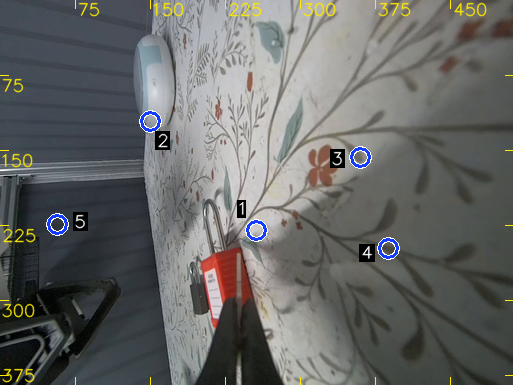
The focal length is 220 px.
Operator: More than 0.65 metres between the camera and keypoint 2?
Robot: No.
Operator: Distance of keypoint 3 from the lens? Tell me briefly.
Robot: Somewhere near 0.073 metres.
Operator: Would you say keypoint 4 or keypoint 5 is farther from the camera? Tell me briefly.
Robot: Keypoint 5 sits farther back.
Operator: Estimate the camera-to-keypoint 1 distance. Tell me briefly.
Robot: Estimated at 0.134 metres.
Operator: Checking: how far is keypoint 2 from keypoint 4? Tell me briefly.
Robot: Just about 0.305 metres.
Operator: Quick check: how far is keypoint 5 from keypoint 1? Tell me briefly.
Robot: Roughly 0.783 metres in a straight line.
